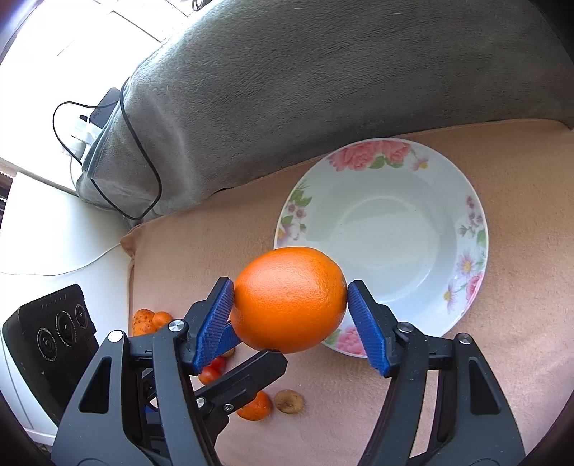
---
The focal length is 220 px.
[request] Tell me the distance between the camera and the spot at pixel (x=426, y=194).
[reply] 156 mm
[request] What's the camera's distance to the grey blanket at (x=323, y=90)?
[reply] 133 mm
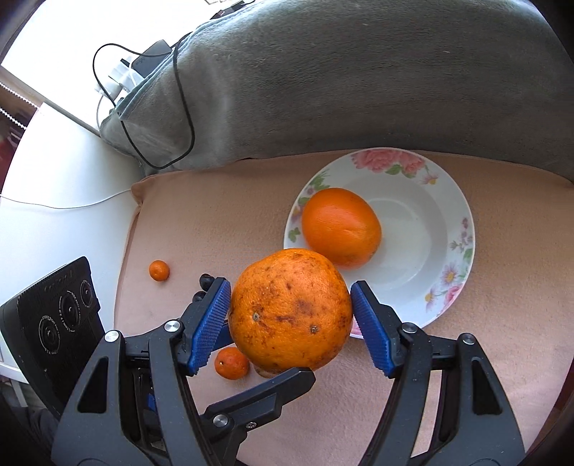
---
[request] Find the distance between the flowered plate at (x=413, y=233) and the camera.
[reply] 184 mm
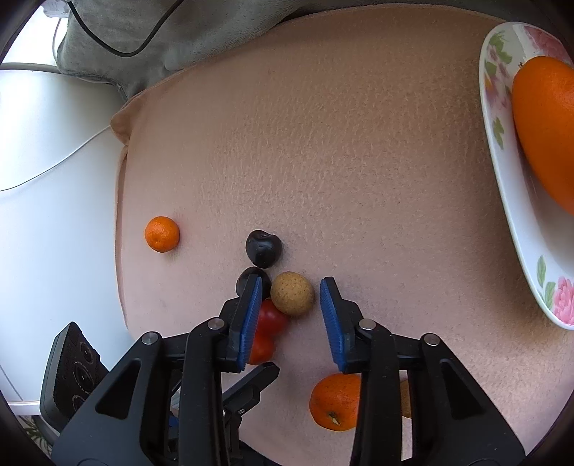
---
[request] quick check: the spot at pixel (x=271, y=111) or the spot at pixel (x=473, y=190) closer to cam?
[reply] The spot at pixel (x=473, y=190)
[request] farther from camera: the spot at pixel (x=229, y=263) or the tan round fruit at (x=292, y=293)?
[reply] The spot at pixel (x=229, y=263)
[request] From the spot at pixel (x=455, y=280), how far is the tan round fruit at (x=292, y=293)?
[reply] 90 mm
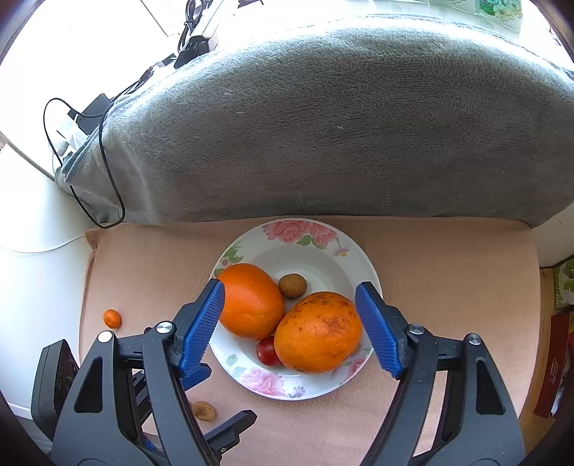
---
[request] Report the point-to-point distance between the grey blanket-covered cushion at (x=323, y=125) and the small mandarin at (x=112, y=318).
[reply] 433 mm
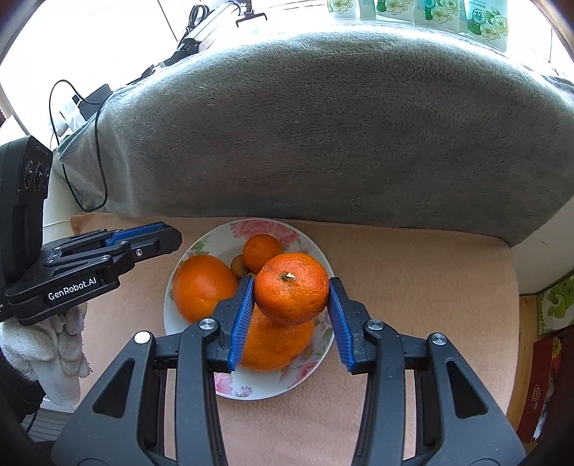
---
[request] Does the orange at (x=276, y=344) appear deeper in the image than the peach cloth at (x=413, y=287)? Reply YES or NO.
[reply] NO
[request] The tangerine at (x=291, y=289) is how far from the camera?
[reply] 103 mm
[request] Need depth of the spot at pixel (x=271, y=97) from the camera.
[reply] 111 mm
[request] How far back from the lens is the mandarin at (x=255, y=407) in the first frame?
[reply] 165 mm
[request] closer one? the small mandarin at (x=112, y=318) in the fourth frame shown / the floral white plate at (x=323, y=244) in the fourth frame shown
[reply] The floral white plate
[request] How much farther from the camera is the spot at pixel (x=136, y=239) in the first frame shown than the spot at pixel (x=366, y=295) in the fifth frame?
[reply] 232 mm
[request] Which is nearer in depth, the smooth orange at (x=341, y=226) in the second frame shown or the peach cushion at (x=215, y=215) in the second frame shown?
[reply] The smooth orange
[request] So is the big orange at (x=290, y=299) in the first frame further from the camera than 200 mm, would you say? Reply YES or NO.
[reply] NO
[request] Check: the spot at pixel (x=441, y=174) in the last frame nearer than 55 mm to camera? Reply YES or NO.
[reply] NO
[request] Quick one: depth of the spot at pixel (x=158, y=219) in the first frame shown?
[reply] 388 mm
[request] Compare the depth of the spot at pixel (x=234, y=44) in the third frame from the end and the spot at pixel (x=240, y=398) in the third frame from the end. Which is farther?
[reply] The spot at pixel (x=234, y=44) in the third frame from the end
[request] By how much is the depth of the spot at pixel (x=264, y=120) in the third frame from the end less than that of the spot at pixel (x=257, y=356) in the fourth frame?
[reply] 48 mm
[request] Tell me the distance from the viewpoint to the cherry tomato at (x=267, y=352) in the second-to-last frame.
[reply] 175 mm
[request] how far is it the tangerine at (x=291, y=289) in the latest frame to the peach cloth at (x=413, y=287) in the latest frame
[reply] 142 mm
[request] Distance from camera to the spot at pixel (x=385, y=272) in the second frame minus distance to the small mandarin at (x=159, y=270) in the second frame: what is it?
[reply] -136 mm
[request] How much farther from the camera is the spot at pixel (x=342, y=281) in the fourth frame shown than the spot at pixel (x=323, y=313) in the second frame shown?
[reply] 106 mm
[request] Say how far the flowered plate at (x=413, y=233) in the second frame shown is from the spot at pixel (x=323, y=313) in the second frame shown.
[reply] 140 mm
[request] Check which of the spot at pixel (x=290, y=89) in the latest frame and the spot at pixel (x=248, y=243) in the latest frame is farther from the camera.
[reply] The spot at pixel (x=248, y=243) in the latest frame
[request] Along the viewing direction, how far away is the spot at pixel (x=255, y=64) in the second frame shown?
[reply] 133 mm
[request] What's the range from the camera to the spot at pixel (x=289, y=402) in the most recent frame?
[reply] 153 mm
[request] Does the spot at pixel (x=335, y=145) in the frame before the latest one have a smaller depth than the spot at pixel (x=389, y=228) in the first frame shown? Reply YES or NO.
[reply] YES
